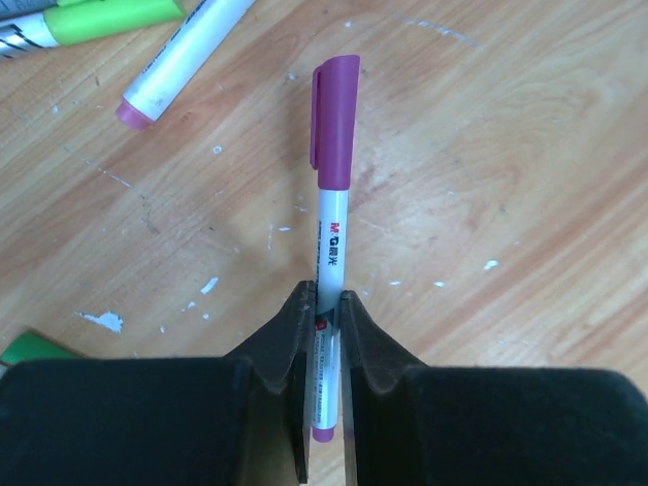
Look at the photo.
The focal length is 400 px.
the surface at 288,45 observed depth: 152 millimeters
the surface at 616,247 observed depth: 196 millimeters
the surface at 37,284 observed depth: 153 millimeters
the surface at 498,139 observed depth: 174 millimeters
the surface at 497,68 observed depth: 167 millimeters
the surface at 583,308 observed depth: 199 millimeters
